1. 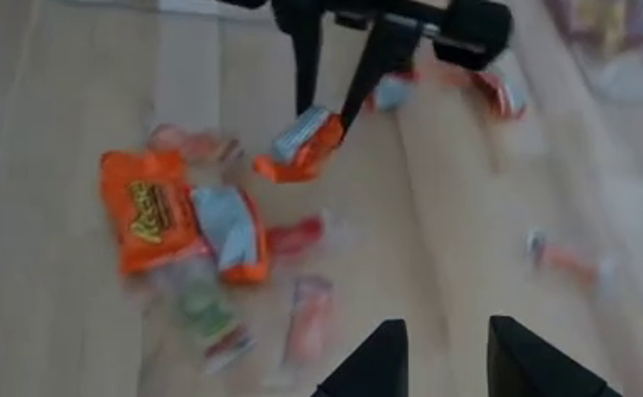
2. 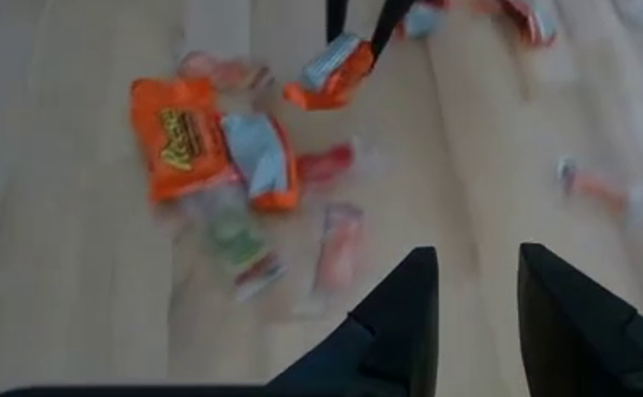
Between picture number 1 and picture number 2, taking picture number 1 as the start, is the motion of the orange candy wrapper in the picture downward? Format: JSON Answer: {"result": "no"}
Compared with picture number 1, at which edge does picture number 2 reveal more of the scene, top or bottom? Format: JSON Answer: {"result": "bottom"}
